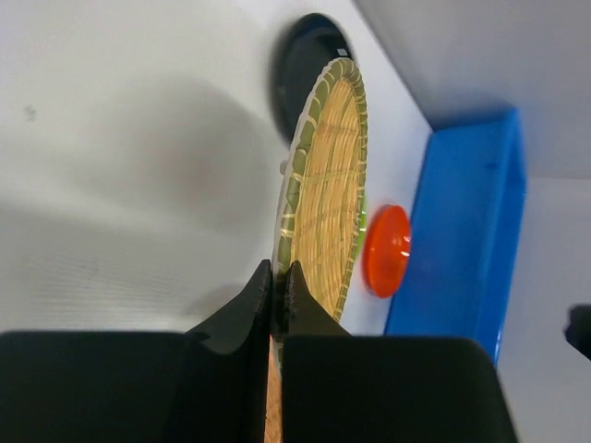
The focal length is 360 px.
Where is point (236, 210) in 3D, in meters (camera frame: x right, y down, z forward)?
(-0.053, -0.013, 0.327)

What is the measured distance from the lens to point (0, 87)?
0.185 meters

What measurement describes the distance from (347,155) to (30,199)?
0.191m

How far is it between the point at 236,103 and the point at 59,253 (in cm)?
17.9

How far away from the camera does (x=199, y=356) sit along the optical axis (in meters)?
0.039

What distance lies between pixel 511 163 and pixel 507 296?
303 millimetres

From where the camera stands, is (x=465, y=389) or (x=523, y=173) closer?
(x=465, y=389)

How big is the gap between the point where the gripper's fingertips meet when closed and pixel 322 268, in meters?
0.086

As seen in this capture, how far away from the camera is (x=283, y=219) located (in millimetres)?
128

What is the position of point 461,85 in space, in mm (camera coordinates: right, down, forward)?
(274, -231, 596)

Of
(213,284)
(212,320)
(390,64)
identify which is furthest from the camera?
(390,64)

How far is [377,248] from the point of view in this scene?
0.560 m

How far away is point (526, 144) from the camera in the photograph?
2.422ft

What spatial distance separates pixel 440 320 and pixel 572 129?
0.426 m

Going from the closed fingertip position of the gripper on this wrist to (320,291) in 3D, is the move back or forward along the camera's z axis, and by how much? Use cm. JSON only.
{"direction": "forward", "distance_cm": 8.0}

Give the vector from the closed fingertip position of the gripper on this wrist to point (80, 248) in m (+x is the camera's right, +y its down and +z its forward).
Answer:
(-0.128, -0.002, 0.075)

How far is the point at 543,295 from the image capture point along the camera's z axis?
2.718 ft

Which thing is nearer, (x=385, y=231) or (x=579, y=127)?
(x=385, y=231)

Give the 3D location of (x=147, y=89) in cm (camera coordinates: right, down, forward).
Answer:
(-10.1, -9.3, 24.6)

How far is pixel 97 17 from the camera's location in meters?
0.216

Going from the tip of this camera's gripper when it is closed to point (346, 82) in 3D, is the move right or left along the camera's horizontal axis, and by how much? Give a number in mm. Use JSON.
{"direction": "right", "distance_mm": 33}

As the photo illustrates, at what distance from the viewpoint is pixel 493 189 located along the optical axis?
1.902ft

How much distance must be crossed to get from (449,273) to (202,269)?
43.8 cm

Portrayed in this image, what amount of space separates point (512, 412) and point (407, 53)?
2.642 ft

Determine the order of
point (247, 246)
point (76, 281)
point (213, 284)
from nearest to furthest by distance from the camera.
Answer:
point (76, 281), point (213, 284), point (247, 246)

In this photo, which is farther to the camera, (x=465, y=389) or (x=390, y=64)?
(x=390, y=64)

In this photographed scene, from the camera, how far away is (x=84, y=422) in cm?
2.9
